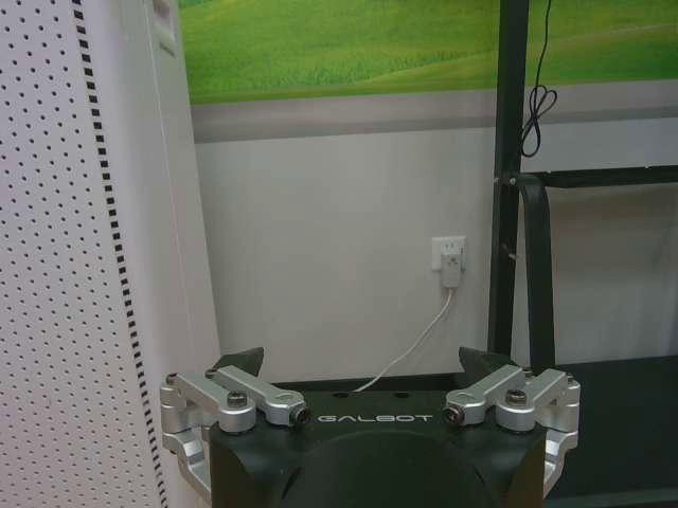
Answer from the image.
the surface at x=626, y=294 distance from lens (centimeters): 108.0
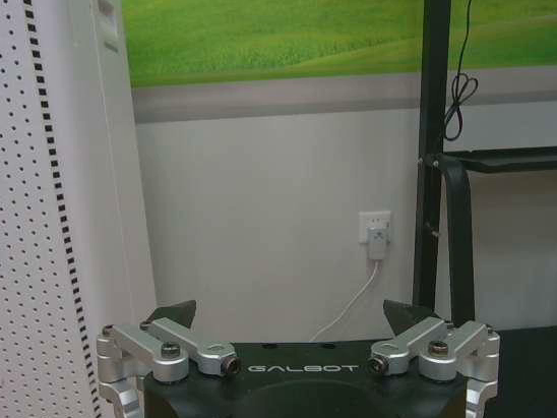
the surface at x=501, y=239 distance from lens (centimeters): 107.9
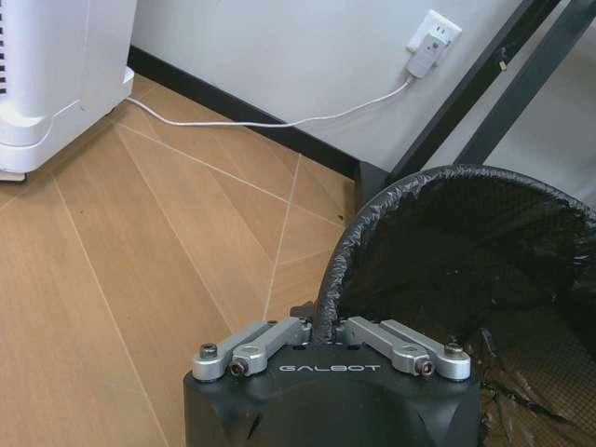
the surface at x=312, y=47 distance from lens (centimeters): 83.2
